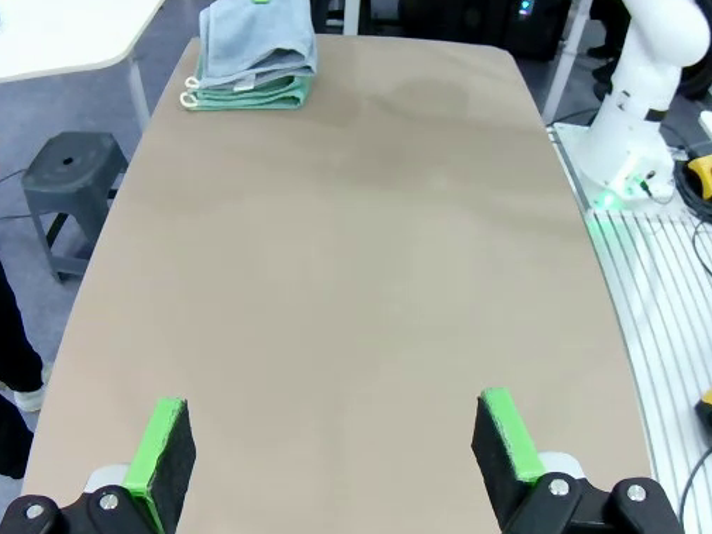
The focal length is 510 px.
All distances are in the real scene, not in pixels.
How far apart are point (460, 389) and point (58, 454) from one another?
383 mm

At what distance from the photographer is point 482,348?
49.8cm

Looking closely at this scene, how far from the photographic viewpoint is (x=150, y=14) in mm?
961

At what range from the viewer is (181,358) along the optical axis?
469 mm

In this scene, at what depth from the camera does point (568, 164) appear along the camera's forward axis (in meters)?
0.896

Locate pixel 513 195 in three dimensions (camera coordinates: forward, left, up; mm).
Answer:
(639, -205, 93)

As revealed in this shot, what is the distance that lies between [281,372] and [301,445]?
7.4 cm

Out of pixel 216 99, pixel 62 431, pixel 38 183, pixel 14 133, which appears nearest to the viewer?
pixel 62 431

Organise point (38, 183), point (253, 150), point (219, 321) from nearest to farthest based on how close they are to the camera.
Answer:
point (219, 321) → point (253, 150) → point (38, 183)

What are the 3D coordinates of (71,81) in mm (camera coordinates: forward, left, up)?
(2324, 1518, 1005)

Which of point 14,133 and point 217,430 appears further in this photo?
point 14,133

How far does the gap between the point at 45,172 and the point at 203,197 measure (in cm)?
98.4

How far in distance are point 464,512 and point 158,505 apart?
1.184 feet

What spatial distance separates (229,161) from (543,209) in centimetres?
41.2

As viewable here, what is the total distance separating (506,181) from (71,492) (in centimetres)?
61.8

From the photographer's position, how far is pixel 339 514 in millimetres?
390

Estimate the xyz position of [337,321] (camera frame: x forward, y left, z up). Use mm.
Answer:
(506, 18, -55)

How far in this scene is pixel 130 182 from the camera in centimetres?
61.6

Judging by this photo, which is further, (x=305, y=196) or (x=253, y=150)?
(x=253, y=150)

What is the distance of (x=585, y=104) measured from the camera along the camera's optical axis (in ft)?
7.756

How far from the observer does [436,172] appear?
65.5cm

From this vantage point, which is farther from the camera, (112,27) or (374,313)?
(112,27)

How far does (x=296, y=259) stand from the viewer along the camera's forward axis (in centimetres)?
55.2
